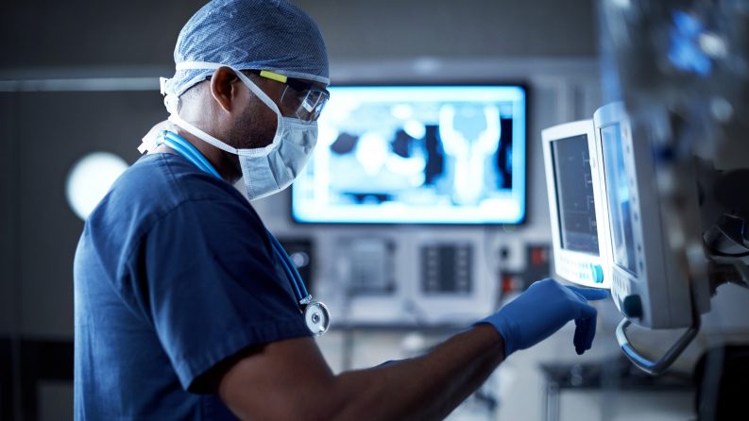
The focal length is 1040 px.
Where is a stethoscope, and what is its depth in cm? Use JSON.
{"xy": [294, 277], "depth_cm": 141.3}
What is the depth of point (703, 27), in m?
1.050
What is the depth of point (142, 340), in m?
1.240
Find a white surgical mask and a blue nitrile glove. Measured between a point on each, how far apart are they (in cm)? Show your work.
White surgical mask: pixel (260, 159), depth ≈ 145.4 cm
Blue nitrile glove: pixel (547, 315), depth ≈ 134.4 cm
Difference across the image ≈ 43.5 cm
Depth difference = 145.4 - 134.4 = 11.0 cm
Distance = √(difference across the image² + depth difference²) = √(43.5² + 11.0²) = 44.9 cm
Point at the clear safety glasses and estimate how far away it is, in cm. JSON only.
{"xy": [299, 96], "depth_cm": 145.2}
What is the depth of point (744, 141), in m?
1.065
